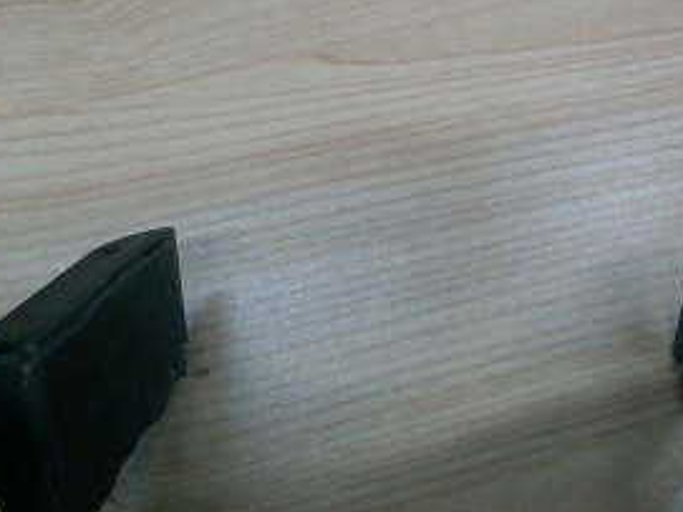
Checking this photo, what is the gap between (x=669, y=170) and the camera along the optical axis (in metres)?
0.128

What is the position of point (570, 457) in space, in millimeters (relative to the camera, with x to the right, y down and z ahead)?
(48, 42, 113)

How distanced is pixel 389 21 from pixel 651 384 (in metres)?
0.110

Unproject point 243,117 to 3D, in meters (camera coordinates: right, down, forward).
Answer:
(-0.024, -0.034, 0.137)

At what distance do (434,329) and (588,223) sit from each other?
0.147 ft

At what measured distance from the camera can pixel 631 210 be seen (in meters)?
0.125

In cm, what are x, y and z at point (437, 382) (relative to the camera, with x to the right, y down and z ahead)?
(2.1, 2.7, 11.8)

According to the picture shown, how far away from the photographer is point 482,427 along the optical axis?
4.52 inches

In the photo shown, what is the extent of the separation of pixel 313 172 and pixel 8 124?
0.250ft

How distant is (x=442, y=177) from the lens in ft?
0.426

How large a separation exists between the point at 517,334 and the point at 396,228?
0.036m

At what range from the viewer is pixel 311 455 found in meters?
0.116

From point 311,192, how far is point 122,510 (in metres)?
0.078

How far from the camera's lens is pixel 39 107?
140mm

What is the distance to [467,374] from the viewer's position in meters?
0.118

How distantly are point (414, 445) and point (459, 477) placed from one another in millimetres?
11

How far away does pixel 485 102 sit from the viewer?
5.31 inches

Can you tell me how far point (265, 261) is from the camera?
0.127 metres
